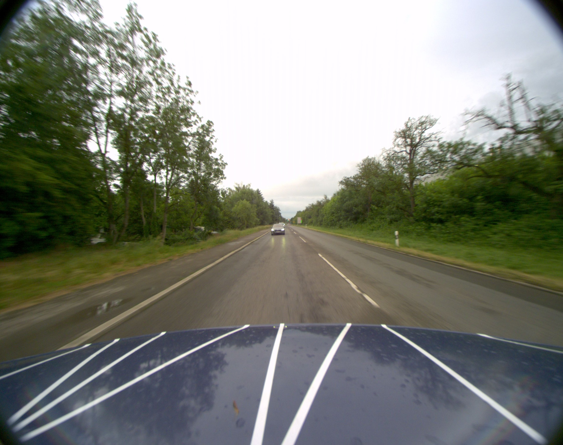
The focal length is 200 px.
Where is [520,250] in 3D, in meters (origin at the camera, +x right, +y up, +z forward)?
(9.73, -1.06, 8.10)

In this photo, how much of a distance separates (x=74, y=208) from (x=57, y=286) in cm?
354

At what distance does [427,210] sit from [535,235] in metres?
7.43

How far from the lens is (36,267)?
5.85 meters

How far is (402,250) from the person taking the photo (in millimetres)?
10859

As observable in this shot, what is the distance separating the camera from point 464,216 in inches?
488

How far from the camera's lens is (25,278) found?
4.82 m

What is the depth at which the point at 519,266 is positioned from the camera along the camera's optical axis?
21.7 ft

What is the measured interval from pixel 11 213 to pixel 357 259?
1204 centimetres

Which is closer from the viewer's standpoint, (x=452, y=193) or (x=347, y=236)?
(x=452, y=193)

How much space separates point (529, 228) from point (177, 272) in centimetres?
1495

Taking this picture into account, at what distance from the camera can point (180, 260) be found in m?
8.62

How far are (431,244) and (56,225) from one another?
1849 centimetres

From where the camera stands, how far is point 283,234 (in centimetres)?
2578

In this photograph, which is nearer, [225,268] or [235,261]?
[225,268]

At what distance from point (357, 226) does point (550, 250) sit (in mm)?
22822

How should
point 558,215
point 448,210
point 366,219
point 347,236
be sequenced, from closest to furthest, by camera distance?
point 558,215 → point 448,210 → point 347,236 → point 366,219

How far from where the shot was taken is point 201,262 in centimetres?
827

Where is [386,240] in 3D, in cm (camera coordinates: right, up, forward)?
(922, -137, 1758)

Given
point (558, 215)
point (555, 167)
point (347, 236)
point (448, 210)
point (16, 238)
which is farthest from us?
point (347, 236)

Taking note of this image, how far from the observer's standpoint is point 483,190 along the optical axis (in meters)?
11.7

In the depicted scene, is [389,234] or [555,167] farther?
[389,234]

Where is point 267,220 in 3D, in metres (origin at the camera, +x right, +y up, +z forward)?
(-4.63, 1.18, 61.28)
